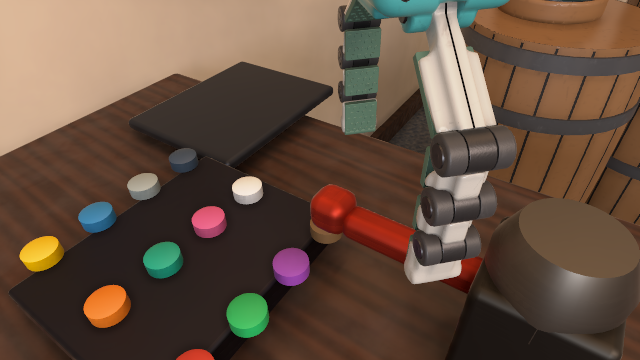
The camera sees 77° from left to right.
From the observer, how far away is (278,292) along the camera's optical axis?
321 millimetres

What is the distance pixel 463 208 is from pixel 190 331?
0.217 meters

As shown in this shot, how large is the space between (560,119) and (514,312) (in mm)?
668

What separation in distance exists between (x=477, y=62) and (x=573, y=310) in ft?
0.403

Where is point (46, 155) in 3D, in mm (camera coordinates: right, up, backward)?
(-342, 31, -503)

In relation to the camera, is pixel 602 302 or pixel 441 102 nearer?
pixel 441 102

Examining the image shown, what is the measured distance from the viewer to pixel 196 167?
1.388ft

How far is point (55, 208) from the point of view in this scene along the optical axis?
1.402ft

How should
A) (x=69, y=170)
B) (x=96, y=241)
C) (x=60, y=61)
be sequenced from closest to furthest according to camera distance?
1. (x=96, y=241)
2. (x=69, y=170)
3. (x=60, y=61)

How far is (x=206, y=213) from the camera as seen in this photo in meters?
0.350

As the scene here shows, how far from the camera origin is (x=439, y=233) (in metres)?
0.159

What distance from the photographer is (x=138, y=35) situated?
66.5 centimetres

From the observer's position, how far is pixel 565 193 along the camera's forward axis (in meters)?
0.858

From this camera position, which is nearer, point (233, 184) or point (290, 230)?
point (290, 230)

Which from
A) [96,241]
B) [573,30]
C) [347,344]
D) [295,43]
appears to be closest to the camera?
[347,344]

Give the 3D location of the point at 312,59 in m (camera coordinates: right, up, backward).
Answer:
(-0.021, 0.333, -1.113)

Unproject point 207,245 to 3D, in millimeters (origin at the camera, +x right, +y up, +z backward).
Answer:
(-95, -55, -339)

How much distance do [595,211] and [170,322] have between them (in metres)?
0.272

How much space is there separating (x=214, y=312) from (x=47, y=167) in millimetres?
336

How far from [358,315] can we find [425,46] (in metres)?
1.738

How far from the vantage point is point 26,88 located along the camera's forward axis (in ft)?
1.821

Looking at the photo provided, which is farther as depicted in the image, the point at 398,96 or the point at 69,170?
the point at 398,96

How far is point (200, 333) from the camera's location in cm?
27.7
